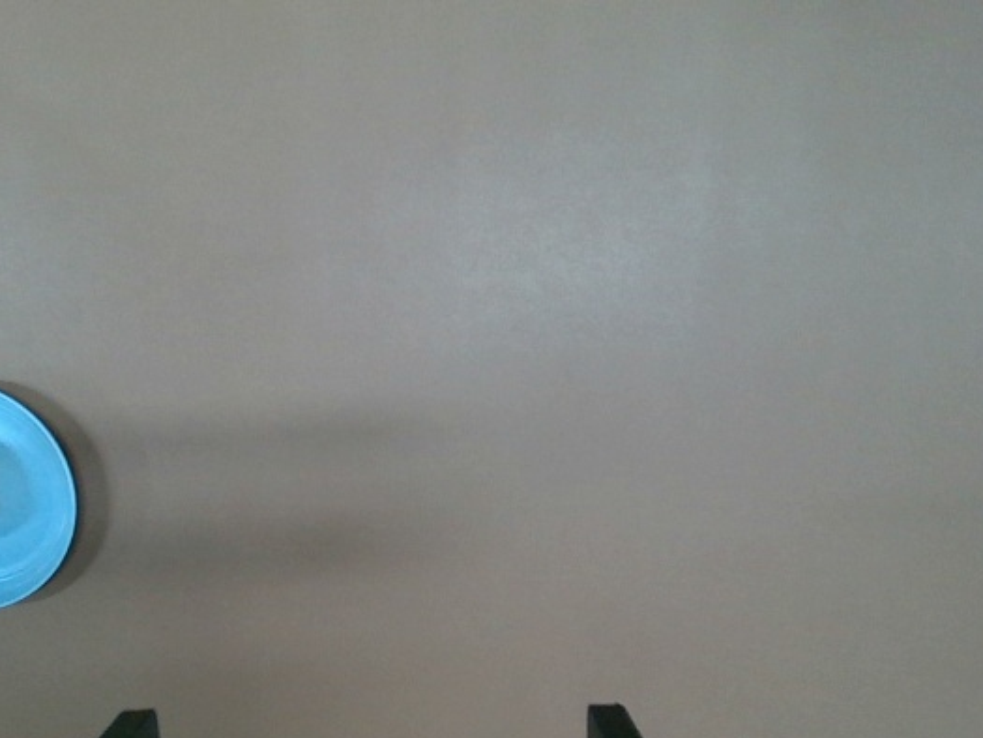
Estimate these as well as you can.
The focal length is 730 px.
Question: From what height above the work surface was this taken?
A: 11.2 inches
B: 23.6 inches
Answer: B

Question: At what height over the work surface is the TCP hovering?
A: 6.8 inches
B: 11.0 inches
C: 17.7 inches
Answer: C

